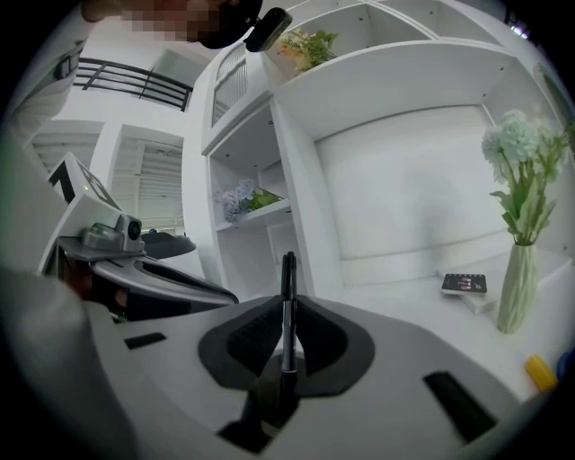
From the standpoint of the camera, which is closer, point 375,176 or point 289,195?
point 289,195

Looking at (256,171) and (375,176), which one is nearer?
(375,176)

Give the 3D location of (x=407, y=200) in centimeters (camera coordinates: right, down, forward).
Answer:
(33.8, -8.4, 31.6)

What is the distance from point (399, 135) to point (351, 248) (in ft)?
1.29

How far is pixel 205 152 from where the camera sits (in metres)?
0.36

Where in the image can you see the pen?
(287,306)

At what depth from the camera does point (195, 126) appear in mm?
1021

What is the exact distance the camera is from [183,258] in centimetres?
59.2

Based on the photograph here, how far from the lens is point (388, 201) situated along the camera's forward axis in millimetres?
344

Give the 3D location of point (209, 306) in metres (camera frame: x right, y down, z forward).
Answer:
(-0.055, 0.053, 0.078)

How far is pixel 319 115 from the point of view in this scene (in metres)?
0.31

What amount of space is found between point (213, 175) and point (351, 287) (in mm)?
555

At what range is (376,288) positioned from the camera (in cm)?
32.6

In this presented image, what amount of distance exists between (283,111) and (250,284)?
1.649 ft

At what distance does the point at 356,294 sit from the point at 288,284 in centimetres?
30.5

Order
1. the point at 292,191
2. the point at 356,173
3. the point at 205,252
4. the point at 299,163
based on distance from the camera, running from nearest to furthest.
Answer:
the point at 292,191, the point at 299,163, the point at 356,173, the point at 205,252

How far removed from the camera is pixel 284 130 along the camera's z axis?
23.5 centimetres

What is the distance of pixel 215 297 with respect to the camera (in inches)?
3.32
